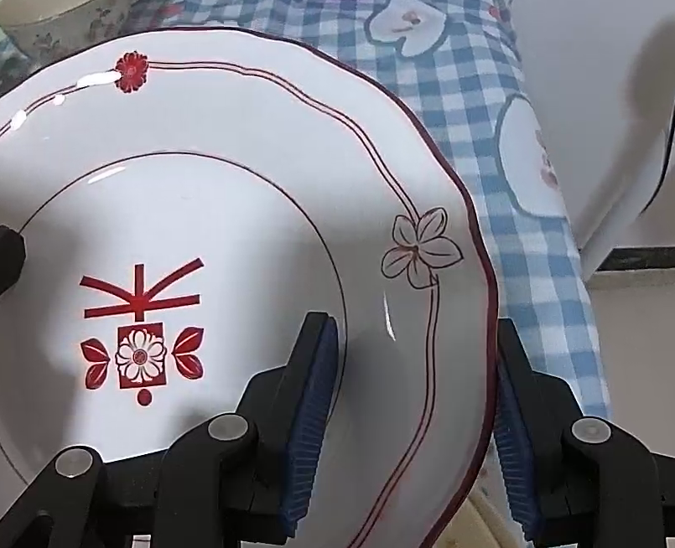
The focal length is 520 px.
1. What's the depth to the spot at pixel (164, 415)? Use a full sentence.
The spot at pixel (164, 415) sits 12.9 cm from the camera.
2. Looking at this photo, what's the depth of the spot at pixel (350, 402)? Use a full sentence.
The spot at pixel (350, 402) lies at roughly 12.1 cm from the camera.
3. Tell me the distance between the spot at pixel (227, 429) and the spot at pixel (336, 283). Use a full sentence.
The distance separating the spot at pixel (227, 429) and the spot at pixel (336, 283) is roughly 6.1 cm.
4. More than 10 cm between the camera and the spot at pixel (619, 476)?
no
